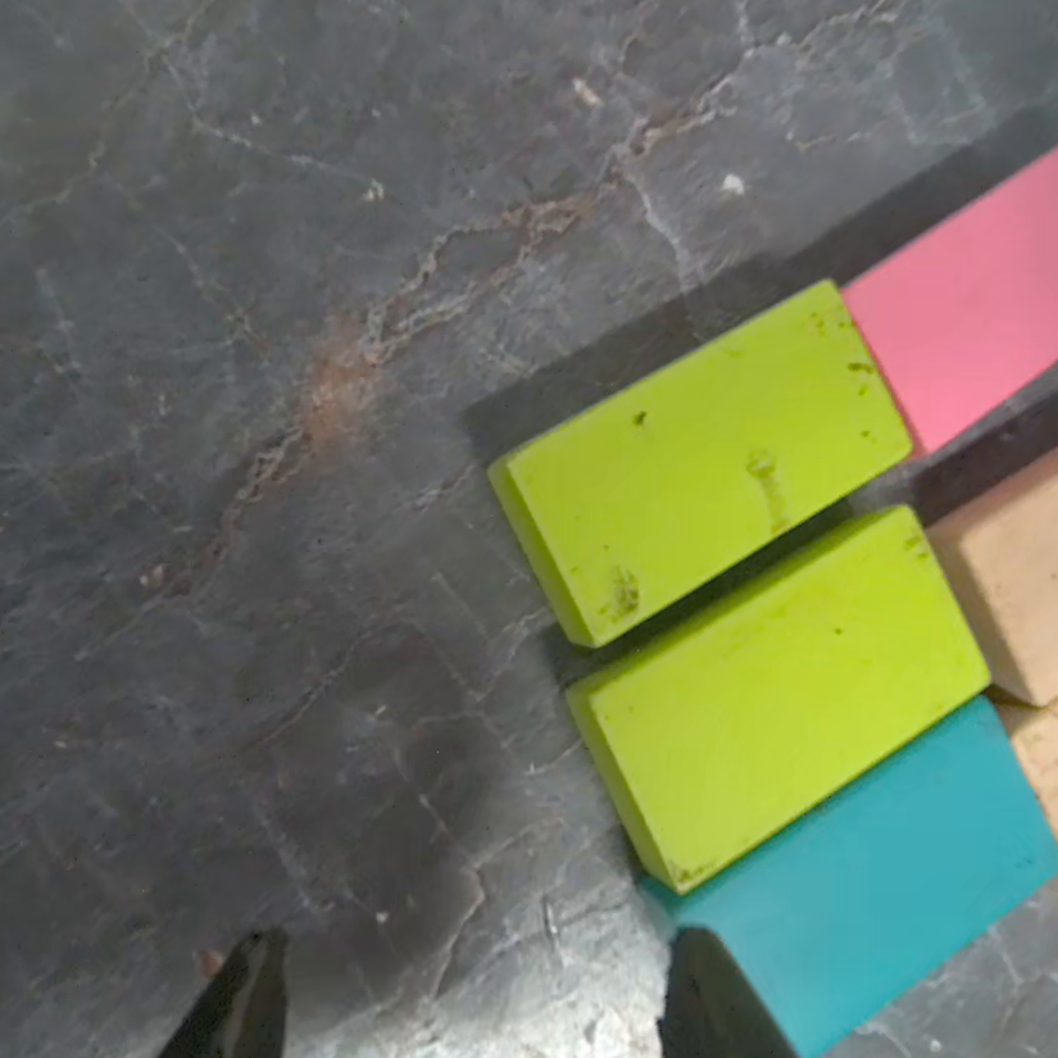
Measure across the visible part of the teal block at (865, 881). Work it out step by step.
Real size ≈ 2.9 cm
Endpoints: (822, 803), (919, 979)
Size in pixels = sqrt((919 - 822)^2 + (979 - 803)^2) = 201 px
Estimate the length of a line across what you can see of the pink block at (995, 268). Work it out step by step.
Real size ≈ 2.8 cm
Endpoints: (959, 213), (1056, 359)
Size in pixels = sqrt((1056 - 959)^2 + (359 - 213)^2) = 175 px
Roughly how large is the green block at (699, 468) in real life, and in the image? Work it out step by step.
Real size ≈ 6.3 cm
Endpoints: (530, 563), (878, 370)
Size in pixels = sqrt((878 - 530)^2 + (563 - 370)^2) = 398 px
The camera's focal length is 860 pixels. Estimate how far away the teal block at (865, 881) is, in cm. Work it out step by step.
Depth = focal length * real size / size in pixels = 860 * 2.9 / 201 = 12.4 cm
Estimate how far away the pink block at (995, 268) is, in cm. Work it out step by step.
Depth = focal length * real size / size in pixels = 860 * 2.8 / 175 = 13.8 cm
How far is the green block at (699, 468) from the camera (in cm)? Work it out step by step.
Depth = focal length * real size / size in pixels = 860 * 6.3 / 398 = 13.6 cm
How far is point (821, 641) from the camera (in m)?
0.131
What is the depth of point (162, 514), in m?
0.128
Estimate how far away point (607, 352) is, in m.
0.144
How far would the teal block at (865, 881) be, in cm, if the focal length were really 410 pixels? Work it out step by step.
Depth = focal length * real size / size in pixels = 410 * 2.9 / 201 = 5.9 cm
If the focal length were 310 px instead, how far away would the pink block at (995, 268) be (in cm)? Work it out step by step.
Depth = focal length * real size / size in pixels = 310 * 2.8 / 175 = 5.0 cm
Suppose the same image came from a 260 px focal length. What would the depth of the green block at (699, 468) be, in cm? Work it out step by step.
Depth = focal length * real size / size in pixels = 260 * 6.3 / 398 = 4.1 cm
